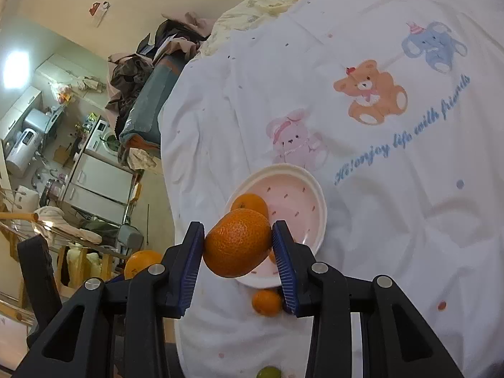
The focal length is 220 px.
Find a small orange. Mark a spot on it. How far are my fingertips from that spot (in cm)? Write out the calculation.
Where the fingertips would meet: at (240, 232), depth ≈ 12.9 cm
Small orange: at (253, 202), depth ≈ 33.5 cm
Ahead = object depth - fingertip depth = 33.5 - 12.9 = 20.6 cm
Right of the fingertips ≈ 2.3 cm
Down from the fingertips ≈ 1.0 cm
Total distance = √(ahead² + right² + down²) = √(20.6² + 2.3² + 1.0²) = 20.8 cm
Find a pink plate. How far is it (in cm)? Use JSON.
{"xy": [293, 197], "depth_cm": 34.2}
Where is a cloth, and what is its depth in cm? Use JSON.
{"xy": [425, 176], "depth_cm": 19.7}
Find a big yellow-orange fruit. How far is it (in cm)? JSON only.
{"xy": [239, 240], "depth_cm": 11.1}
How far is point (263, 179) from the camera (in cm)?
38.0
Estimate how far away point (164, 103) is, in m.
0.70
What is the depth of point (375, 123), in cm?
26.9
